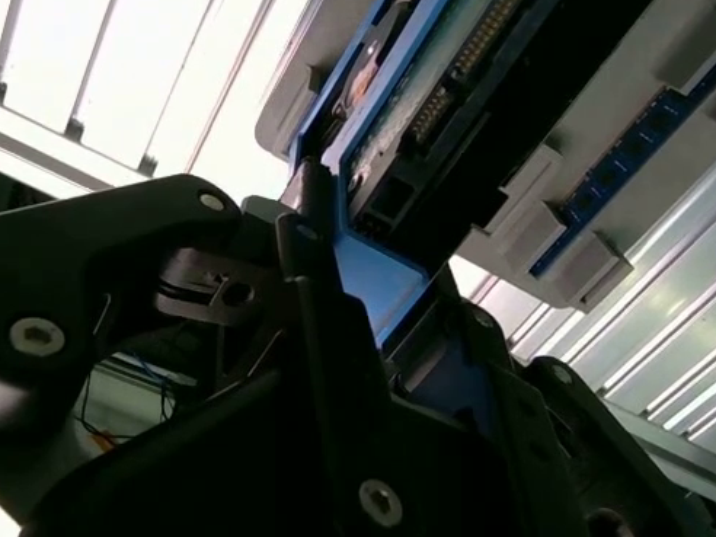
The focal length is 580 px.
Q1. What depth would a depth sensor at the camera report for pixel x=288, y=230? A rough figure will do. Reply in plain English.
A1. Close to 115 mm.

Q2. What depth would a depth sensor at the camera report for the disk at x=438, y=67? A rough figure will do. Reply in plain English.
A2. Close to 128 mm.

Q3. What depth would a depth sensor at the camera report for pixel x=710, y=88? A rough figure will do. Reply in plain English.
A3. Close to 249 mm.

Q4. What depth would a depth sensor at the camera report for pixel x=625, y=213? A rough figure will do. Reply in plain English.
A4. Close to 309 mm.

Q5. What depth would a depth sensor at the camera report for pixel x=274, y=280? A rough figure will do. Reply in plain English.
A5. Close to 114 mm.

